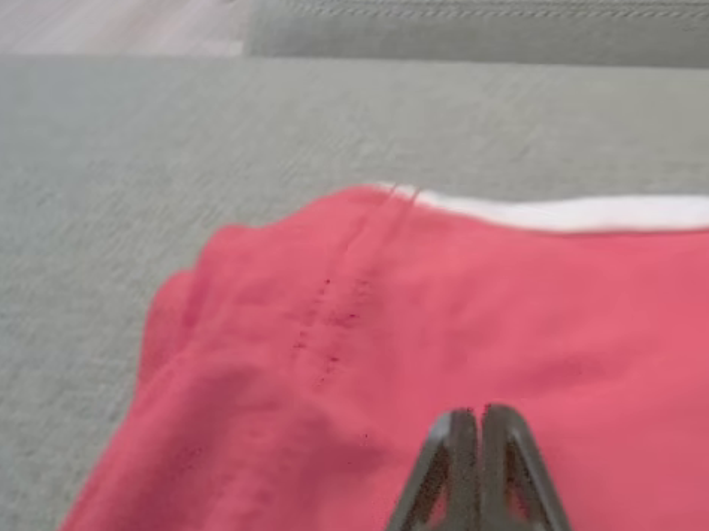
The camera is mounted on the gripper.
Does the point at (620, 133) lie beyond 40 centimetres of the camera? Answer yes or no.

no

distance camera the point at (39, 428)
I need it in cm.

15.4 centimetres

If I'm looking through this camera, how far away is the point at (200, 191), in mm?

214 millimetres

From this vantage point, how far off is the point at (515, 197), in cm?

18.7 centimetres

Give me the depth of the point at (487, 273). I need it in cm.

13.2 centimetres

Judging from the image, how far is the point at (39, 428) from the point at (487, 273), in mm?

94 millimetres

